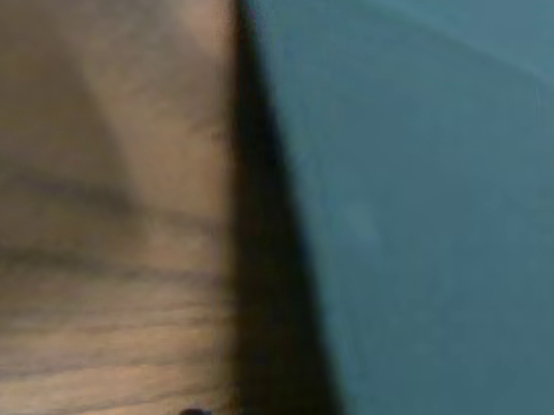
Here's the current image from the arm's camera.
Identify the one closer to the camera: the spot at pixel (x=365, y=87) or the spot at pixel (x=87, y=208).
the spot at pixel (x=87, y=208)

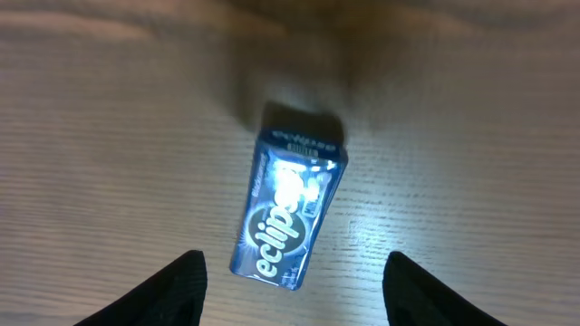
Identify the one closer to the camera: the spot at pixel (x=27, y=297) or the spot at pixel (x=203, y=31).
the spot at pixel (x=203, y=31)

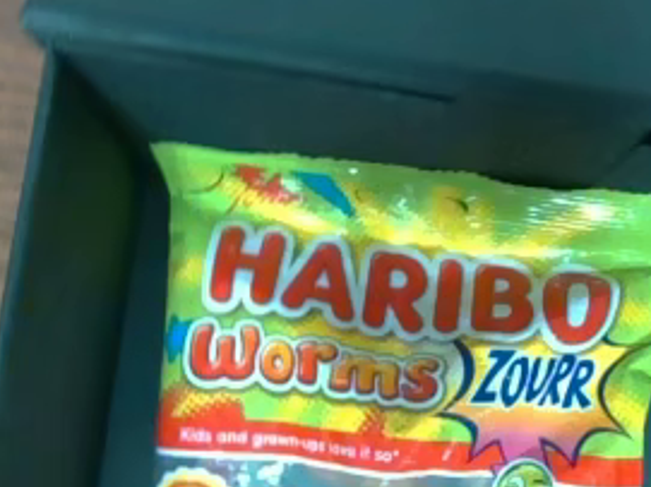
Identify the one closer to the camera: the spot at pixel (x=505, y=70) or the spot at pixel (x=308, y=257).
the spot at pixel (x=505, y=70)

